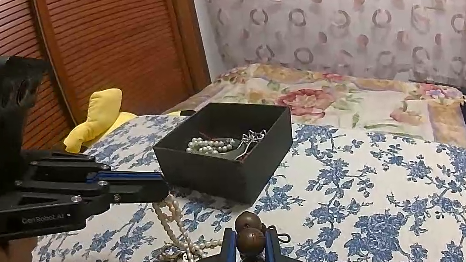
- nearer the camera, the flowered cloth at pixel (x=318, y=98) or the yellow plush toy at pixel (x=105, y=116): The yellow plush toy.
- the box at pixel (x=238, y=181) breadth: 0.148 m.
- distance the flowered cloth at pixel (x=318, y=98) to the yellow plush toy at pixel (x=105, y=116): 0.872 m.
